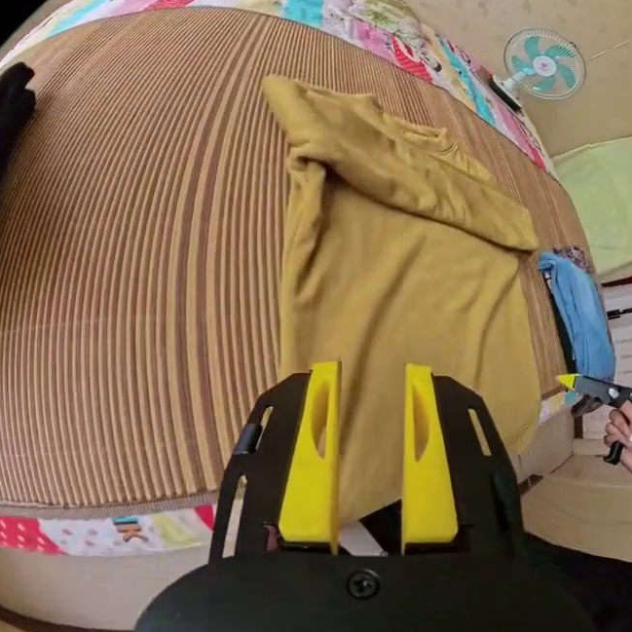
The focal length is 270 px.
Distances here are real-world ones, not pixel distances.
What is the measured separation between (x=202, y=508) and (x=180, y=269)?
0.21 m

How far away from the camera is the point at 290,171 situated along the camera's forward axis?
0.29 meters

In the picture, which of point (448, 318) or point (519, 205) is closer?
point (448, 318)

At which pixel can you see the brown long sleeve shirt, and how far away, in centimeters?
(391, 283), 29.7 centimeters

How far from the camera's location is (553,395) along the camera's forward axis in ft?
1.24

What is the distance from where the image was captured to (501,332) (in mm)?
341

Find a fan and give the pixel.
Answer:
(541,64)

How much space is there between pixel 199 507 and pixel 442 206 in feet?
1.51

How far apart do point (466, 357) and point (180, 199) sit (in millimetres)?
357

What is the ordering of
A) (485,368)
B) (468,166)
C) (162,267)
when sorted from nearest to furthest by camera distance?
1. (162,267)
2. (485,368)
3. (468,166)

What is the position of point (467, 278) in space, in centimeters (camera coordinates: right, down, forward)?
(20.8, -6.0, 34.6)

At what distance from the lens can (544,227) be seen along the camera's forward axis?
538 mm

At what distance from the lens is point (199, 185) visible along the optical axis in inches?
9.79

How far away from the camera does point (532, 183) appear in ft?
1.99

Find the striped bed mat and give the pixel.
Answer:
(129, 264)

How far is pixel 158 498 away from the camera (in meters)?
0.19

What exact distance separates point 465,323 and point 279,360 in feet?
0.78

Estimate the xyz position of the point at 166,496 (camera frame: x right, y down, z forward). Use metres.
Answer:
(-0.140, 0.145, 0.191)

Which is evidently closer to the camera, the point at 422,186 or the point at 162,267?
the point at 162,267

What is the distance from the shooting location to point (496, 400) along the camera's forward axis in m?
0.30
